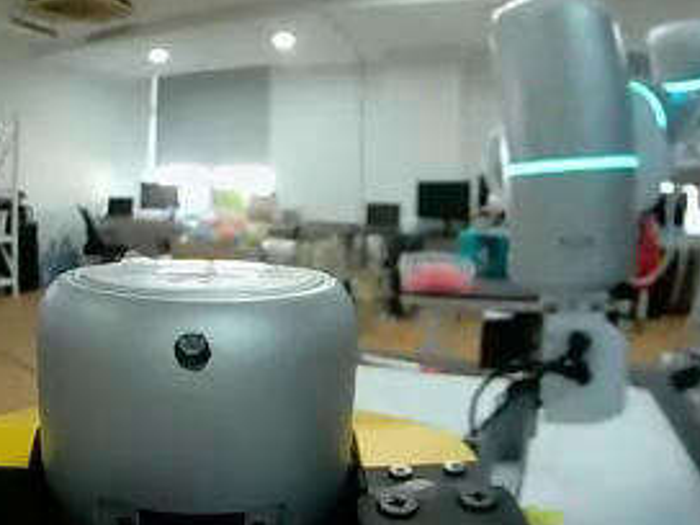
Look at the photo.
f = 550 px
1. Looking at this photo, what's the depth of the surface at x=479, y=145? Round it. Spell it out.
Seventeen feet
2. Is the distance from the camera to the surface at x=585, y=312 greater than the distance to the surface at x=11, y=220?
Nope
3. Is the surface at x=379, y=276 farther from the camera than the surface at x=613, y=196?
Yep
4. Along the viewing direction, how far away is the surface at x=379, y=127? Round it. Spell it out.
Seventeen feet
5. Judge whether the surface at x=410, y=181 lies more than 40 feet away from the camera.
Nope
